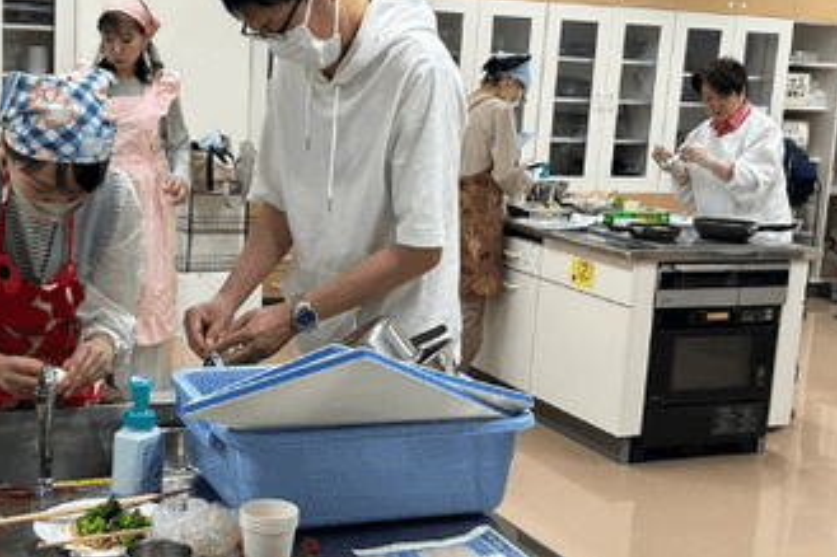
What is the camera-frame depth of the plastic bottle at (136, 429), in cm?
191.6
